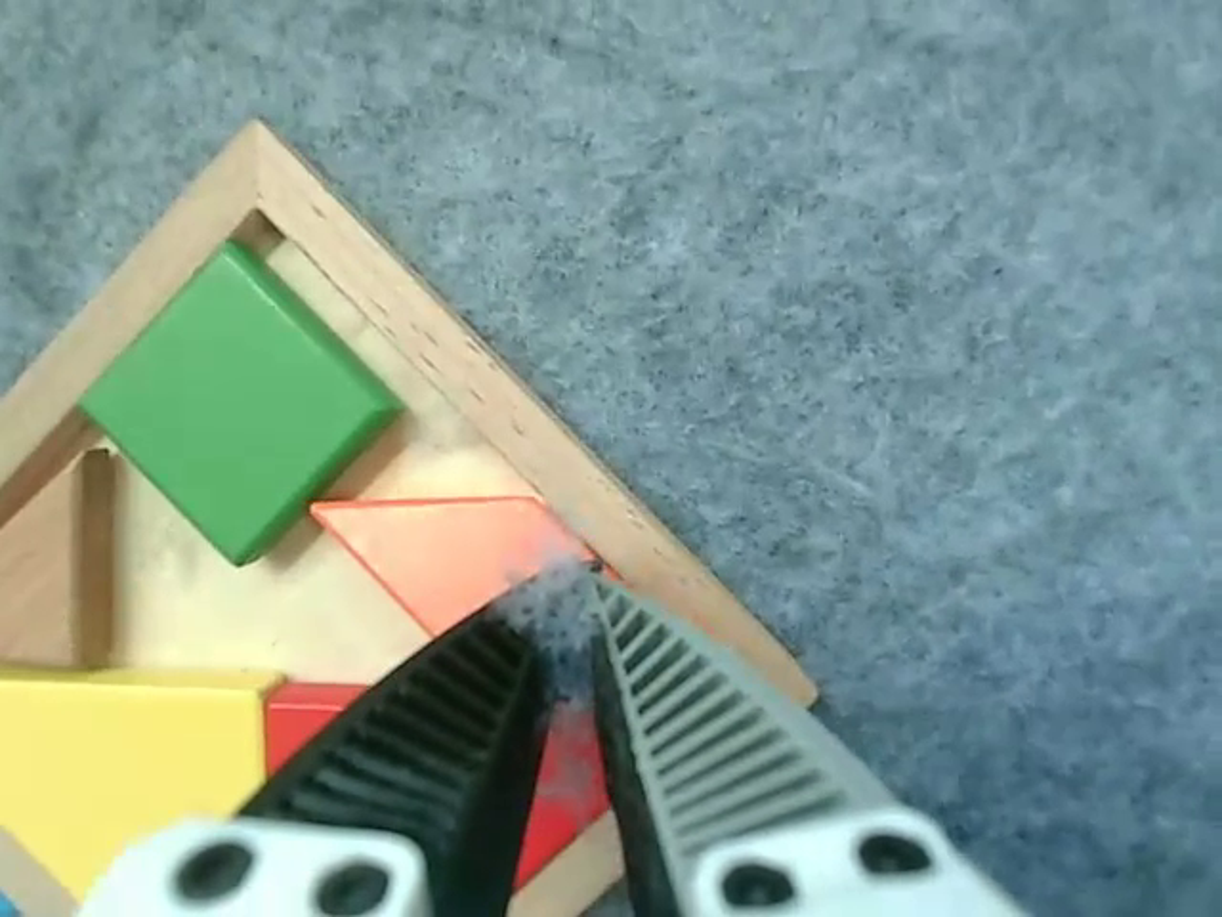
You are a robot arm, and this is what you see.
Which side of the photo, top or bottom, should a crop start from so that the orange triangle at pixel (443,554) disappears before the green square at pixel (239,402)?
(A) bottom
(B) top
-> A
If the camera image is displayed rotated a half-turn, which side, right or left, would the green square be on relative to the orange triangle?
(A) right
(B) left
-> A
A vertical partition drawn in the image halfway between the green square and the orange triangle splits the picture in two. Which part holds the orange triangle: left or right?
(A) right
(B) left
-> A
Which is safer from a crop that removes the bottom part of the photo, the green square or the orange triangle?
(A) the green square
(B) the orange triangle
-> A
